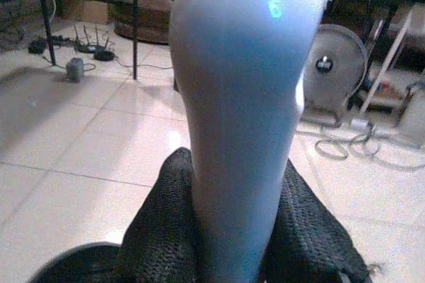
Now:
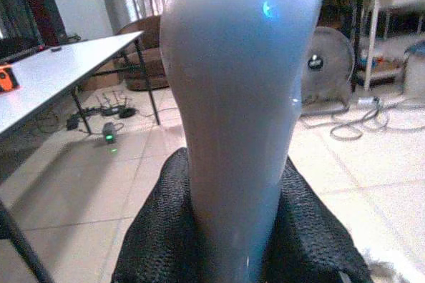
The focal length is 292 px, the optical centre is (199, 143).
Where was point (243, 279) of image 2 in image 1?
on the gripper
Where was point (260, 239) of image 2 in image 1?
on the gripper
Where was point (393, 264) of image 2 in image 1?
out of view
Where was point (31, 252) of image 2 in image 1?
out of view
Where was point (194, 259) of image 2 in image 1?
on the gripper
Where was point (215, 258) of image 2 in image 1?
on the gripper
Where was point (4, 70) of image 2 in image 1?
out of view
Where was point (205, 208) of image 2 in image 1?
on the gripper
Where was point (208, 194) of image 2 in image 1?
on the gripper
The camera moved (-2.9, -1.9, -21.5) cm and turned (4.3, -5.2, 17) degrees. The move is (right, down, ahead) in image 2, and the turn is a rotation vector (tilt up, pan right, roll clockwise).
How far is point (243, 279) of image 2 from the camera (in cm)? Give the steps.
Same point in image 1: it moves with the camera, so can't triangulate
Estimated depth ≈ 6.7 cm
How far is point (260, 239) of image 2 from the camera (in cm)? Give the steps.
Same point in image 1: it moves with the camera, so can't triangulate
Estimated depth ≈ 6.2 cm
